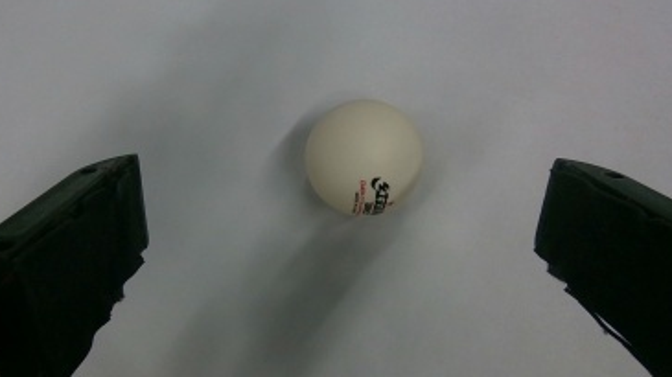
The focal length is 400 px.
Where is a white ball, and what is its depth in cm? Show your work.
Position in the image: (365, 142)
Endpoints: (306, 157), (422, 157)
Span in the image = 422 - 306 = 116 px
True span ≈ 3.7 cm
Distance from the camera = focal length * true span / span in the image = 400 * 3.7 / 116 = 12.8 cm
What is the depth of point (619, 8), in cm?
16.8
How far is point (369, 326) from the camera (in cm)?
15.0
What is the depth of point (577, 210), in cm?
6.7
